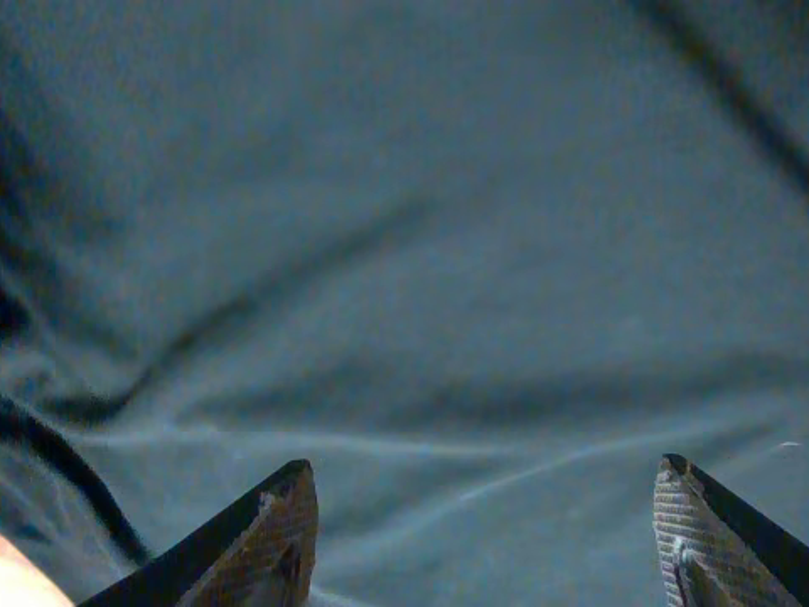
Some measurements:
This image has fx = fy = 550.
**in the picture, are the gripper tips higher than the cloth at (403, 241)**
No.

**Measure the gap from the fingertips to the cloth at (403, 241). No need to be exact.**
Approx. 0.13 m.

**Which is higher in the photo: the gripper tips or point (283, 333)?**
Point (283, 333).

